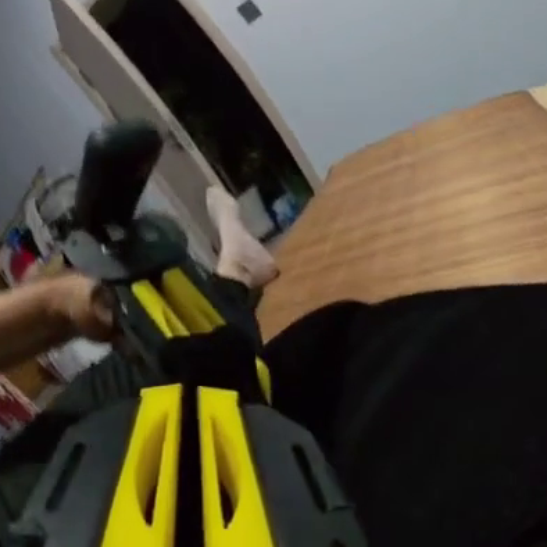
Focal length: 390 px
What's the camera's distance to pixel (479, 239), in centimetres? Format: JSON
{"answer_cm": 57.9}
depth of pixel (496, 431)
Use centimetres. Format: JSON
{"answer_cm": 23.2}
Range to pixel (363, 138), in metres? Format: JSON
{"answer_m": 2.252}
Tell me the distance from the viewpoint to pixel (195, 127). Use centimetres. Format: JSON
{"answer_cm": 357.8}
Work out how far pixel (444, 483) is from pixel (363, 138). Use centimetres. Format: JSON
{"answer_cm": 226.6}
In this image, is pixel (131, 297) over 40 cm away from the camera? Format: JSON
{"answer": false}
